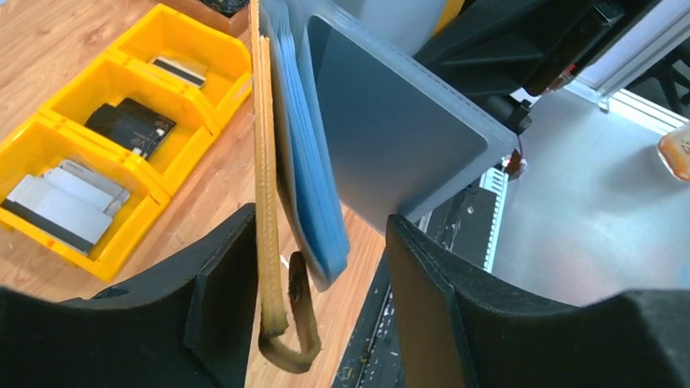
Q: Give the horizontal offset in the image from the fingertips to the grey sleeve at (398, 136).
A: 0.020 meters right.
